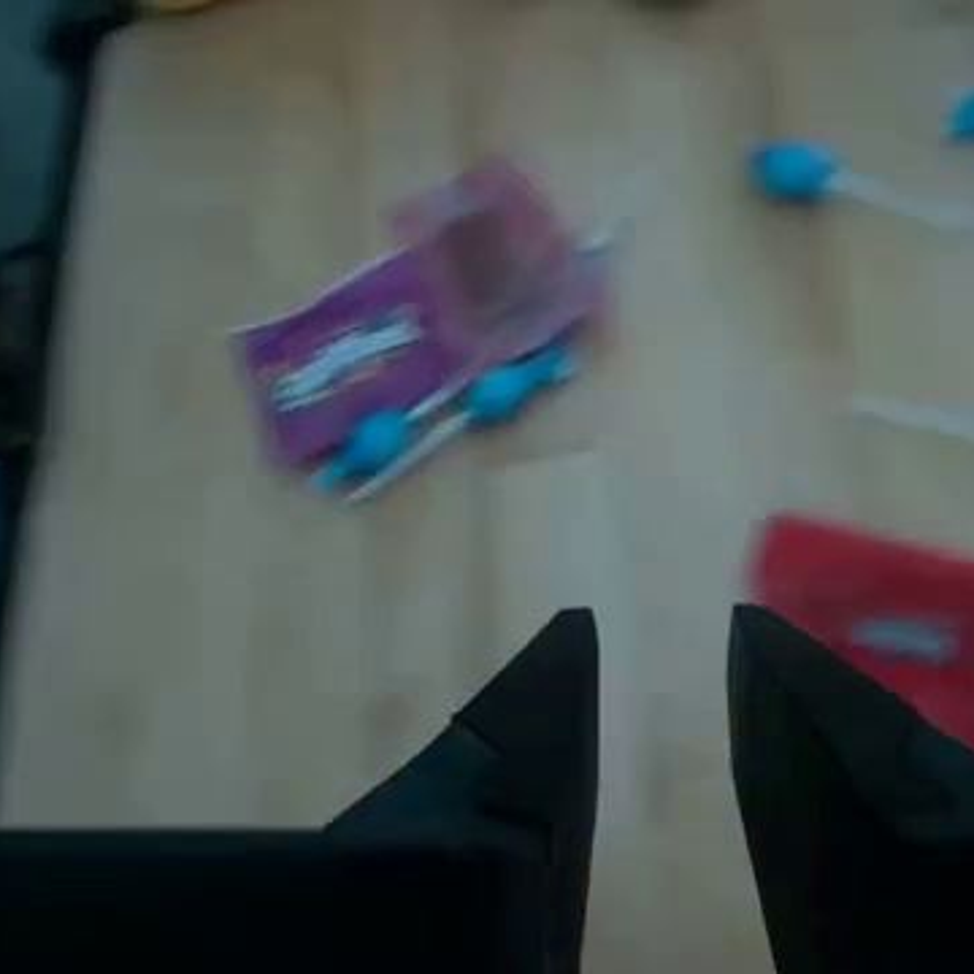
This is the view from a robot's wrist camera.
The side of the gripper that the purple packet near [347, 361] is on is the left.
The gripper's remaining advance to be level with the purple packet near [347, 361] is 24.5 centimeters.
